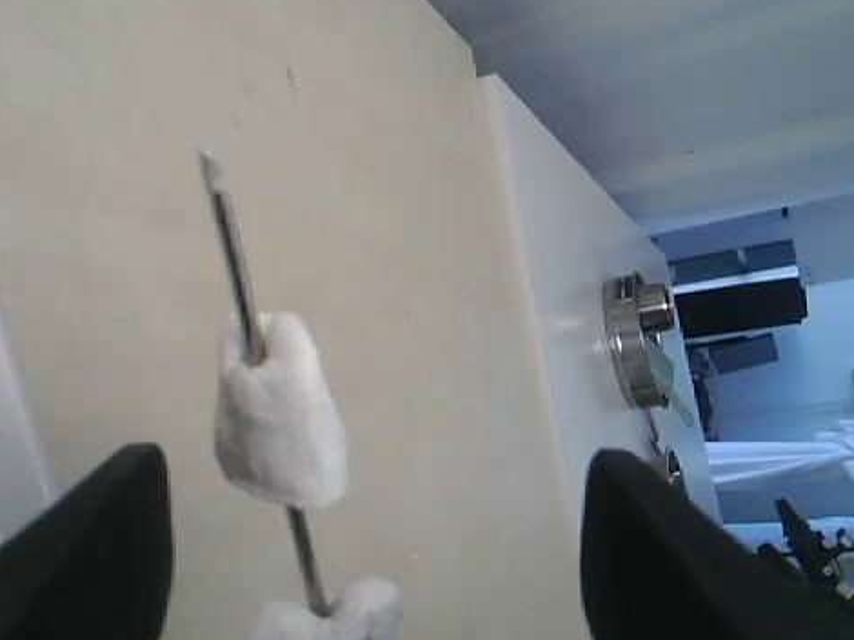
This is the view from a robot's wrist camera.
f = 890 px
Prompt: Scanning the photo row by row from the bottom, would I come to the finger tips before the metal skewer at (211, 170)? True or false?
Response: True.

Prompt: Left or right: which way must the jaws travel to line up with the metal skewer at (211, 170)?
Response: Left.

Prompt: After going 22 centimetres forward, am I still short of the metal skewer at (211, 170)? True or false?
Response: True.

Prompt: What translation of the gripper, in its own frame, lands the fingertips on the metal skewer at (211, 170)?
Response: Left 7.7 centimetres, down 3.2 centimetres and forward 30.8 centimetres.

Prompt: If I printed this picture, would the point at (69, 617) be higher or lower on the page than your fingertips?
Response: Lower.

